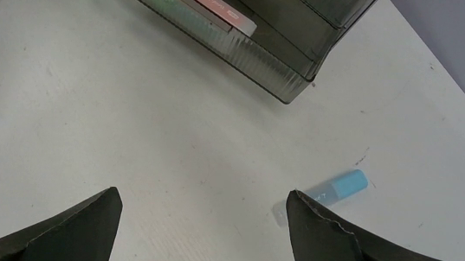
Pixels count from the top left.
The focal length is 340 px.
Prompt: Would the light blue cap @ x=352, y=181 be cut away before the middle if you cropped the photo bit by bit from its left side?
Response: no

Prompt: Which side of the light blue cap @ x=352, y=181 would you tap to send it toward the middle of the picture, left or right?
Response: right

